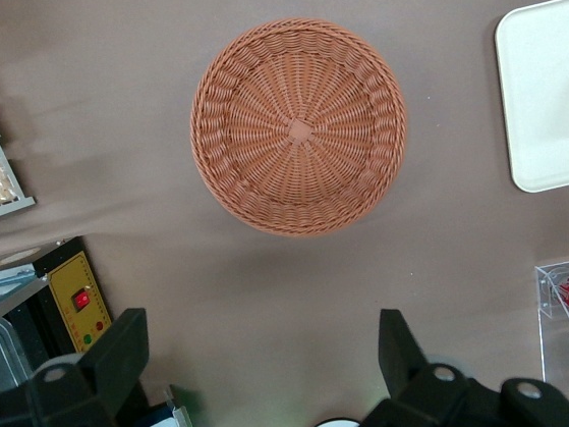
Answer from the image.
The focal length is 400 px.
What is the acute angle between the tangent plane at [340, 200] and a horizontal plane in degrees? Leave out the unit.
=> 50
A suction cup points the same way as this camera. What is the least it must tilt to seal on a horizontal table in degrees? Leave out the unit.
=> 15
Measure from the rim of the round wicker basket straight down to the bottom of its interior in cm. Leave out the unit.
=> 4.3
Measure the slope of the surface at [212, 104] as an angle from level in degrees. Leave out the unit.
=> 57
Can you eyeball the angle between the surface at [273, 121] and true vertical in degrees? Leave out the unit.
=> 87
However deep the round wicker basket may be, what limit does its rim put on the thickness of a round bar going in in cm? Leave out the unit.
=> 27.1
